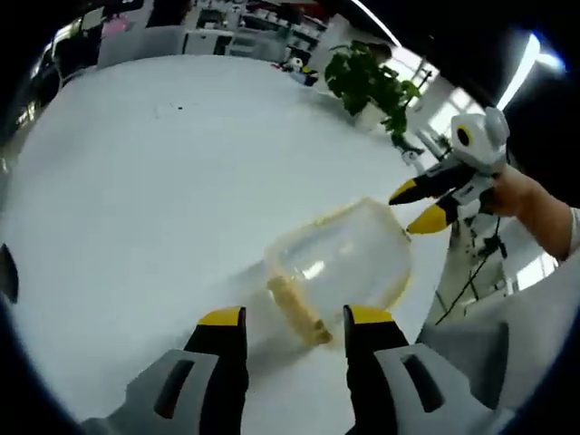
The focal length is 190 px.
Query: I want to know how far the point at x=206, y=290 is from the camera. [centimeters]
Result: 16.4 cm
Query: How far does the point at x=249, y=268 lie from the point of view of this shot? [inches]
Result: 7.7 in
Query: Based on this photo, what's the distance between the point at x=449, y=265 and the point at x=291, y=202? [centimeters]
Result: 294.9 cm
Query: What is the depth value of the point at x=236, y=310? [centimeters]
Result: 9.7 cm
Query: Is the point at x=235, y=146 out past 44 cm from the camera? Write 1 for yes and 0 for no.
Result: 0
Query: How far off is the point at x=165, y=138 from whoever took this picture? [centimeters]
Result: 23.9 cm
